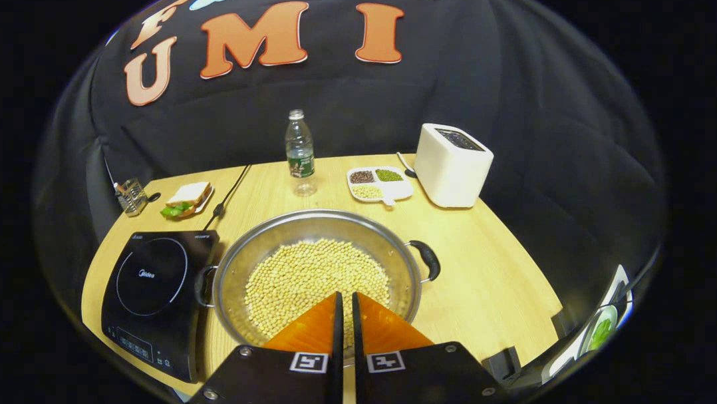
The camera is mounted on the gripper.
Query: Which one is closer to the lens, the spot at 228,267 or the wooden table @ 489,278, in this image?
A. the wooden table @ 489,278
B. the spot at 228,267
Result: B.
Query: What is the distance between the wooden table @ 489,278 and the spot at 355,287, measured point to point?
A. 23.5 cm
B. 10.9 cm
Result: A.
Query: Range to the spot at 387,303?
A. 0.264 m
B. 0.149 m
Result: A.
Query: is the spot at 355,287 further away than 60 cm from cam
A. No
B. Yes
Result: A.
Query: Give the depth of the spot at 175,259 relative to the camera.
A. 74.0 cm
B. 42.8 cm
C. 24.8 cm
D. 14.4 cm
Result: C.
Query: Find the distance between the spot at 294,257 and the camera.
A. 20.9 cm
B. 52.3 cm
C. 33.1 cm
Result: C.
